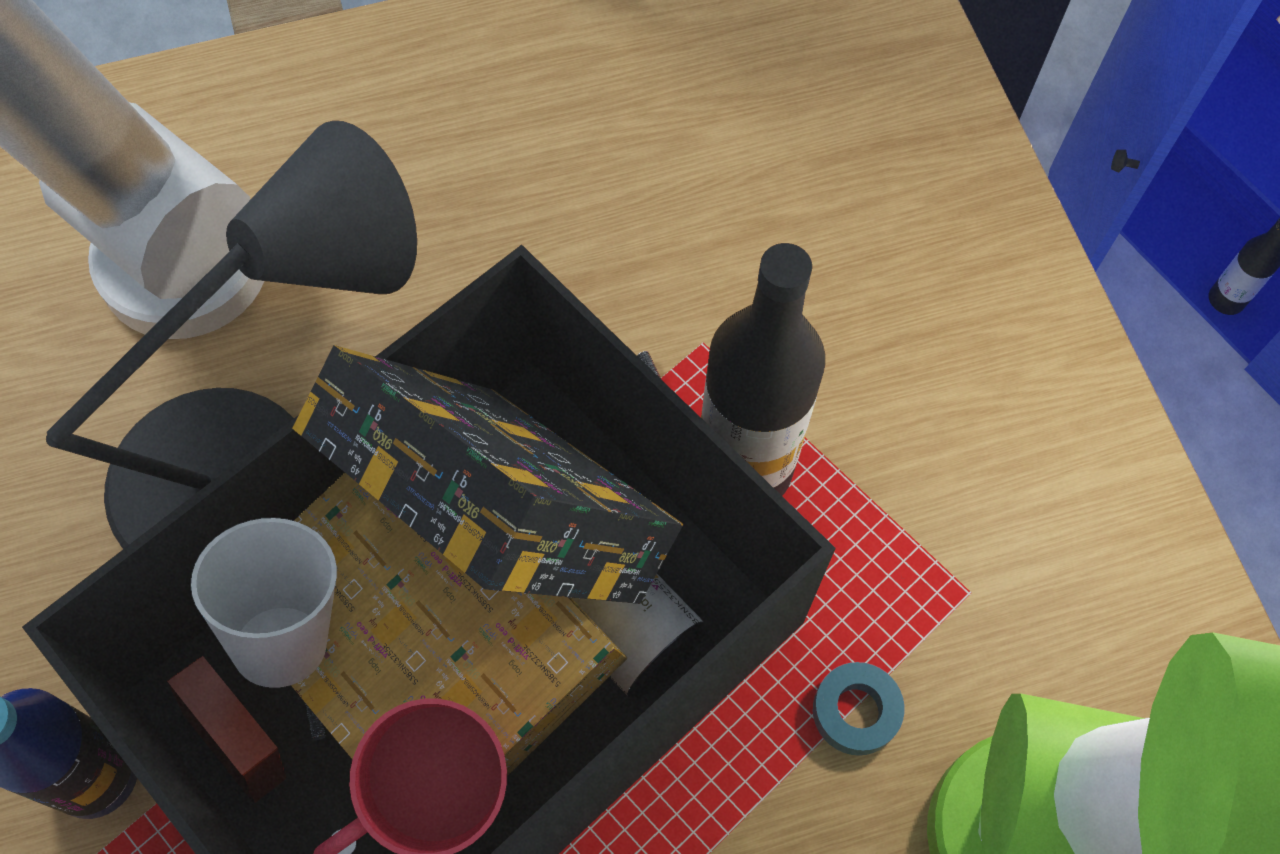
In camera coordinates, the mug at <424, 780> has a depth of 0.853 meters.
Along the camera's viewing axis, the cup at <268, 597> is 0.897 meters out.
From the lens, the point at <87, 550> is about 1.028 meters away.
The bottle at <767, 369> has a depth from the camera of 0.854 meters.
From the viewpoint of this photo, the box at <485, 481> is 0.776 meters away.
